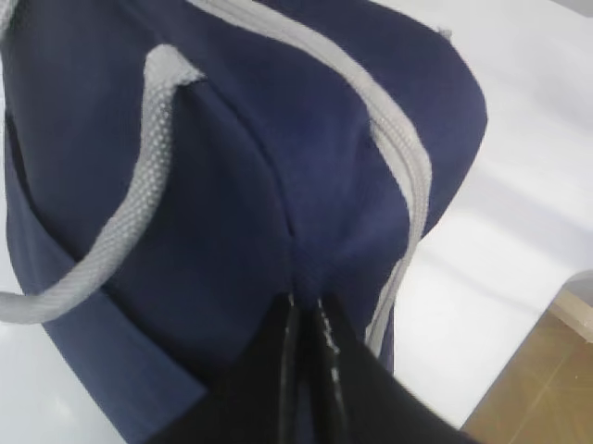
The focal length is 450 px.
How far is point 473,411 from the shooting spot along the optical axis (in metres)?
0.31

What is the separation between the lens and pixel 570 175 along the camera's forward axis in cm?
46.6

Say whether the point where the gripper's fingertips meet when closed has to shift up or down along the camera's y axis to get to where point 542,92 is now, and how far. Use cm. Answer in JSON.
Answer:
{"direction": "up", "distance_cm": 16.9}

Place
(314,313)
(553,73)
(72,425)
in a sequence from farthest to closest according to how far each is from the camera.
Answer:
(553,73), (72,425), (314,313)

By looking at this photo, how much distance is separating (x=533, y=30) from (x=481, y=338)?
495 millimetres

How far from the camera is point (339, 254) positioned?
0.11 m

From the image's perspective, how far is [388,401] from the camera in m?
0.07

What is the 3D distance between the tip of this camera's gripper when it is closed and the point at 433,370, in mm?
243

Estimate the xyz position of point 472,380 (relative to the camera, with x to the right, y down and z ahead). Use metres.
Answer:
(0.124, 0.123, 0.326)

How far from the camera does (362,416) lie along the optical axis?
0.07 metres

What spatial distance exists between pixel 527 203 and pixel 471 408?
0.21 meters

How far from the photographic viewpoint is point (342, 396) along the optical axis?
0.07 meters

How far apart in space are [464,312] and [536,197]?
15.8 centimetres

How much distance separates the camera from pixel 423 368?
0.33 m

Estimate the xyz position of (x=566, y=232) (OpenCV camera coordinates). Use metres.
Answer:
(0.245, 0.023, 0.417)

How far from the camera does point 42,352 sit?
0.30 metres

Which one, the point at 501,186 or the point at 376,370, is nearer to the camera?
the point at 376,370

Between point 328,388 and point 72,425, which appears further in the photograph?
point 72,425

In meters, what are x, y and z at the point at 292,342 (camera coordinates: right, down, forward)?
(-0.001, 0.028, 0.093)

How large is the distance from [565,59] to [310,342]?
646 mm

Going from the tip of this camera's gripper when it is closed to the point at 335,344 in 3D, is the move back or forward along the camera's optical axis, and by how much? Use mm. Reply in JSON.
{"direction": "back", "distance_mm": 31}

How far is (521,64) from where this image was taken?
0.58m

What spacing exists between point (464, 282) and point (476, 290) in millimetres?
11

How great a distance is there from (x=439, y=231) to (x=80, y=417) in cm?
30.7

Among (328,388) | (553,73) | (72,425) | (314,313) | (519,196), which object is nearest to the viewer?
(328,388)

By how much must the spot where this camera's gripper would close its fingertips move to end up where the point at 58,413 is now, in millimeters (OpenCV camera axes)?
(-149, 96, 163)

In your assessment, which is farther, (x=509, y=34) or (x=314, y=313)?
(x=509, y=34)
